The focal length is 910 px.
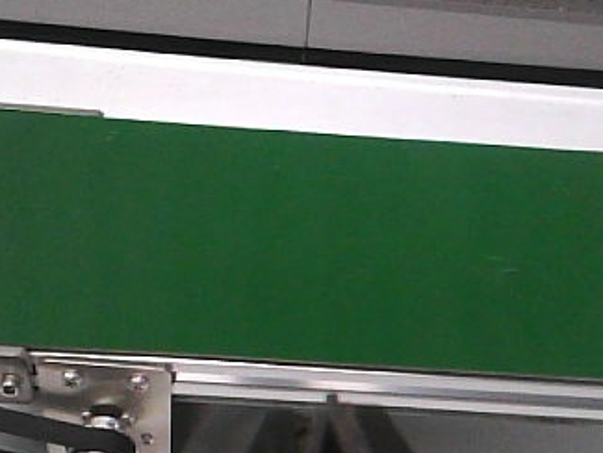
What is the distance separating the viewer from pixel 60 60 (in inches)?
24.14

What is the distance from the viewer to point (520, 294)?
14.81 inches

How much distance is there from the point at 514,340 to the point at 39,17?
418mm

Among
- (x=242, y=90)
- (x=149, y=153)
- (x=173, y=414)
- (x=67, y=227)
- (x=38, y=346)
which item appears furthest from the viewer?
(x=242, y=90)

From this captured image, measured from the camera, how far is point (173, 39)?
0.632m

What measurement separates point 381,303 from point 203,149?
0.125 m

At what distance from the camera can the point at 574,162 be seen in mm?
449

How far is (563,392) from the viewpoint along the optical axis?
0.345m

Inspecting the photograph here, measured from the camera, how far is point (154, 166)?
0.424 m

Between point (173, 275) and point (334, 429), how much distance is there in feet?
0.881

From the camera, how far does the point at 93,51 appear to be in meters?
0.625

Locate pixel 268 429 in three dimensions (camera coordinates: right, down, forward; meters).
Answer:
(-0.004, 0.025, 0.109)

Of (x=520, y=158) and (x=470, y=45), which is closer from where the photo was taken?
(x=520, y=158)

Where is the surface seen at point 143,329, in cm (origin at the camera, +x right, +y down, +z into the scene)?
(-6.0, 3.9, 34.7)

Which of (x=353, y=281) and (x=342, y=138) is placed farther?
(x=342, y=138)

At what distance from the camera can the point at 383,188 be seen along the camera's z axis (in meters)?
0.424

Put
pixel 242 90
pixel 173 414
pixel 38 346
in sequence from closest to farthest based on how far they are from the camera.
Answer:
pixel 38 346
pixel 173 414
pixel 242 90

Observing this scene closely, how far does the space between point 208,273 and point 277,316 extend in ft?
0.118

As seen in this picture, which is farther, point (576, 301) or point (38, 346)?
point (576, 301)

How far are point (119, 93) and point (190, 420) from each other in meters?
0.263

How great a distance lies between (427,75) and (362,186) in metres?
0.237

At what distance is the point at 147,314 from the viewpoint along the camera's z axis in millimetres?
353

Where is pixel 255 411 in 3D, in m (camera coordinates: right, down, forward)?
(-0.021, 0.083, 0.408)
